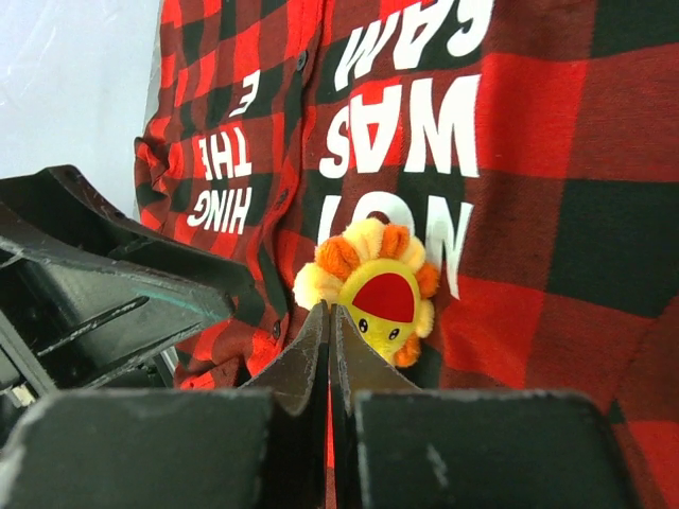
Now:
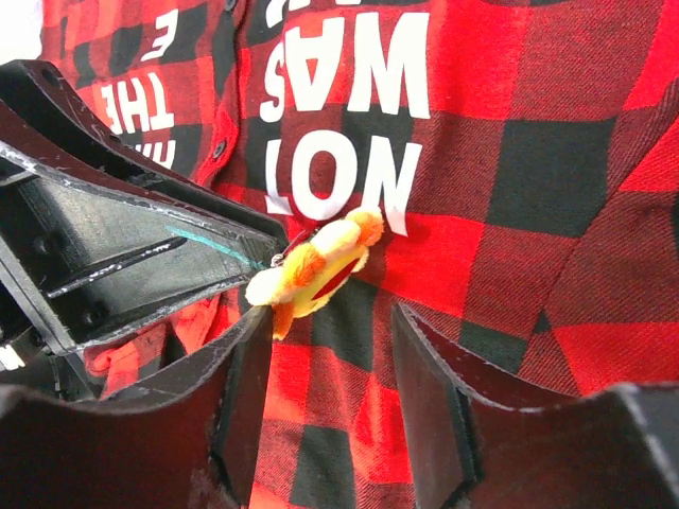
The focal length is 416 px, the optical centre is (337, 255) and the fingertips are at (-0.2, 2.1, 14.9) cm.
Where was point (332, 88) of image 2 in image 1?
[390, 151]
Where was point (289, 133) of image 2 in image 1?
[349, 192]
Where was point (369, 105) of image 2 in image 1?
[424, 166]
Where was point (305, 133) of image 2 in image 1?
[363, 193]
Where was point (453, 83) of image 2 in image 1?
[504, 141]
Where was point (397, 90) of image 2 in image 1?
[448, 150]
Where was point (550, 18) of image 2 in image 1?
[612, 70]
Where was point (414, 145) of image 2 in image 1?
[467, 205]
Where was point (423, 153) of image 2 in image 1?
[473, 212]
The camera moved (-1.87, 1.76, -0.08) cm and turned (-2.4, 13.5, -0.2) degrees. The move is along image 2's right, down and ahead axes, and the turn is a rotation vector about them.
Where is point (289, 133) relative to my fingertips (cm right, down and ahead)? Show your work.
Same point in image 1: (349, 192)
Lens distortion: small
Without the rotation = (349, 192) rotated by (2.4, -13.5, 0.2) degrees = (250, 172)
Parallax in x = 250 − 289 = -39 px
Pixels from centre = 250 − 337 = -87 px
Depth = (focal length × move right − pixels from centre × move ahead) ÷ parallax = (416 × (-1.87) − (-87) × (-0.08)) ÷ (-39) = (-777.92 − 6.96) ÷ (-39) = -784.88 ÷ (-39) = 20.1 cm
Right of the camera = (x − centre x) × depth ÷ focal length = (289 − 337) × 20.1 ÷ 416 = -2.3 cm
Down from the camera = (y − centre y) × depth ÷ focal length = (133 − 255) × 20.1 ÷ 416 = -5.9 cm
From the fingertips = (right, down, depth) − fingertips = (-2.3, -5.9, 20.1) − (-0.2, 2.1, 14.9) = (-2.1, -8.0, 5.2) cm
Between the fingers? no
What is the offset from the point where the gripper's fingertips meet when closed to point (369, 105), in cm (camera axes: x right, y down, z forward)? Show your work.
Same point in image 1: (424, 166)
Lens distortion: small
Without the rotation = (424, 166) rotated by (2.4, -13.5, 0.2) degrees = (325, 150)
Parallax in y = 150 − 105 = 45 px
Pixels from centre = 150 − 255 = -105 px
Depth = (focal length × move down − pixels from centre × move ahead) ÷ parallax = (416 × 1.76 − (-105) × (-0.08)) ÷ 45 = (732.16 − 8.4) ÷ 45 = 723.76 ÷ 45 = 16.1 cm
Right of the camera = (x − centre x) × depth ÷ focal length = (369 − 337) × 16.1 ÷ 416 = 1.2 cm
Down from the camera = (y − centre y) × depth ÷ focal length = (105 − 255) × 16.1 ÷ 416 = -5.8 cm
From the fingertips = (right, down, depth) − fingertips = (1.2, -5.8, 16.1) − (-0.2, 2.1, 14.9) = (1.4, -7.9, 1.2) cm
Between the fingers? no
